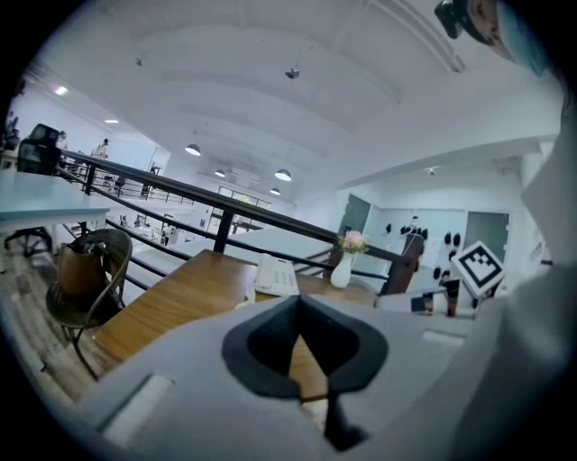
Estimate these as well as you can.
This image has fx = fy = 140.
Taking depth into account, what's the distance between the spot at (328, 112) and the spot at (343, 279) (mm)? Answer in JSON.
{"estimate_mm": 4185}

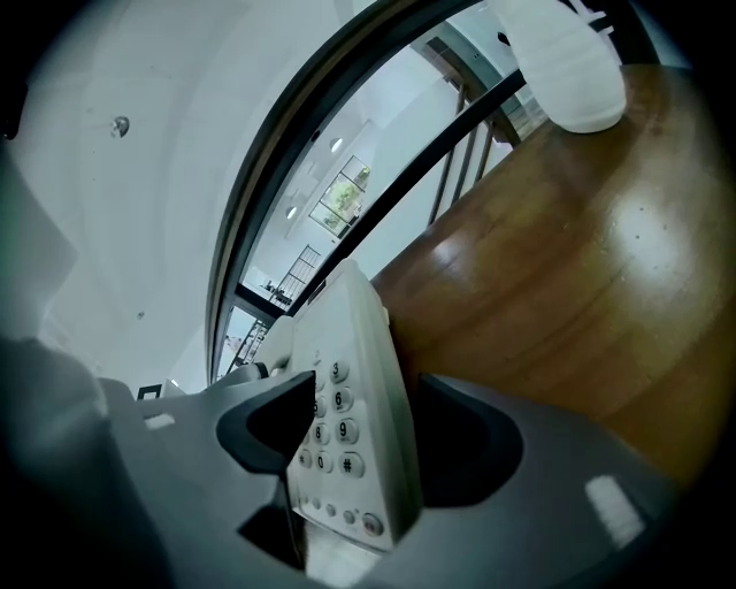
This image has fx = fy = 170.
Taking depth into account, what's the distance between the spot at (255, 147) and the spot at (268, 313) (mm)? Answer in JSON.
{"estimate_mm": 468}

